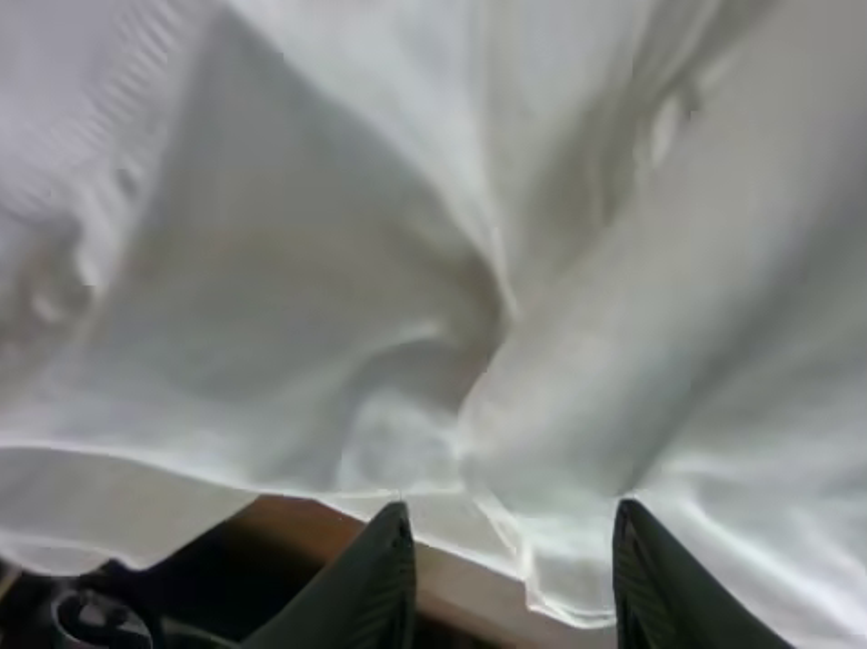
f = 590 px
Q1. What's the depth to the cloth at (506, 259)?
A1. 9.7 cm

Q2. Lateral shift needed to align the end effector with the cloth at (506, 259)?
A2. left: 0.1 cm

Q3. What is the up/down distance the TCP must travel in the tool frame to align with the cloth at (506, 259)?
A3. up: 3.9 cm

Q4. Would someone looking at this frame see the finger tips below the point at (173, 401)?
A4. yes

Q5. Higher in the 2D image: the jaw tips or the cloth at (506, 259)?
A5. the cloth at (506, 259)

